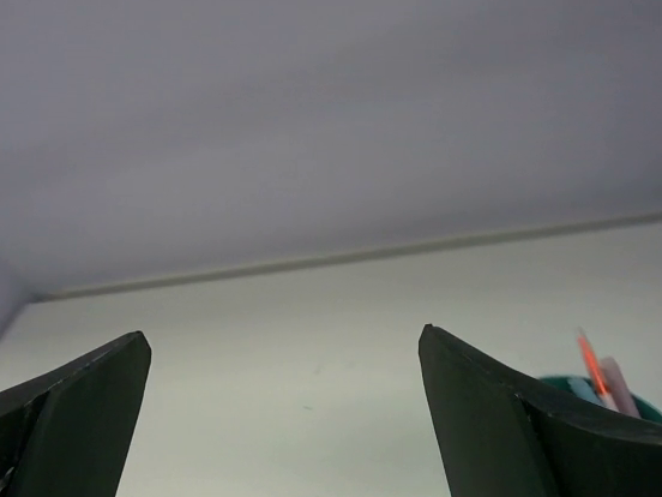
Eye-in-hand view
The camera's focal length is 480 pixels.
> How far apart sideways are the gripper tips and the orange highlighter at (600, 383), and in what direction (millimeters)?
Right by 228 millimeters
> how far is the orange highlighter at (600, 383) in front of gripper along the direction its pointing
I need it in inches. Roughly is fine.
3 inches
